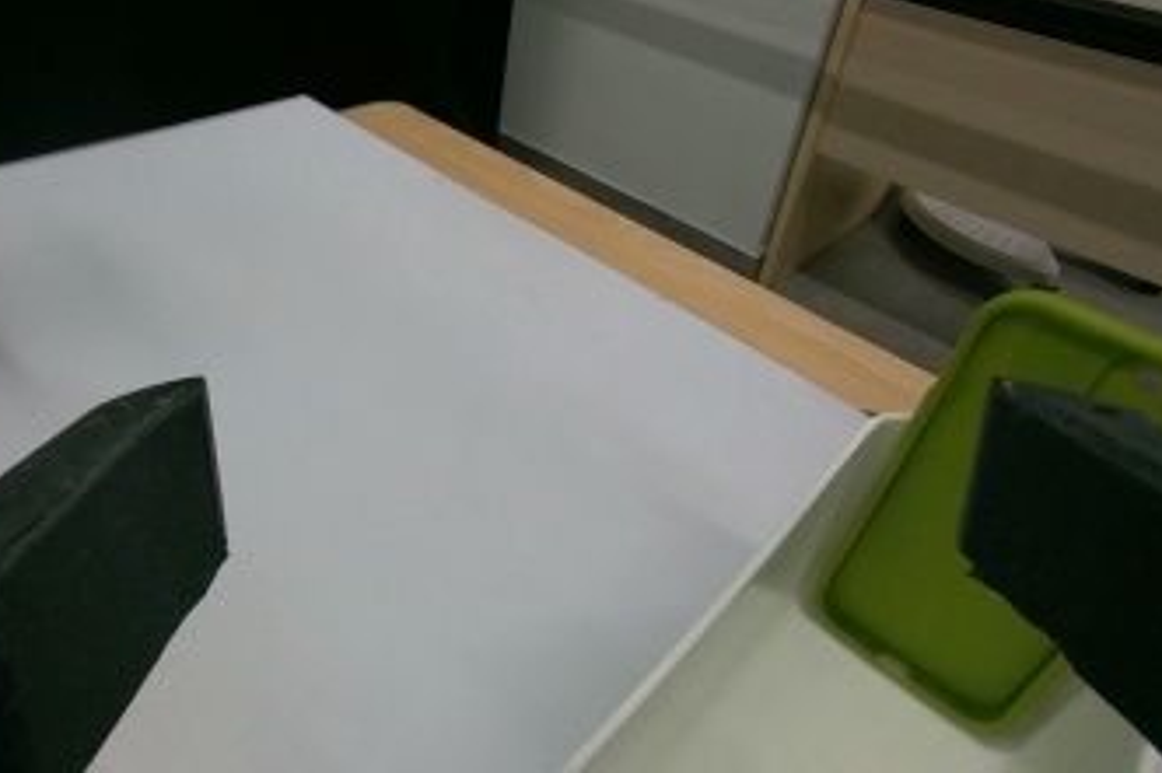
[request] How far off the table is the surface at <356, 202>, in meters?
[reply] Its height is 0.000 metres.
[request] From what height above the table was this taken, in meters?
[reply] It's 0.260 metres up.
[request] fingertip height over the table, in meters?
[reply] The tips are 0.187 metres up.
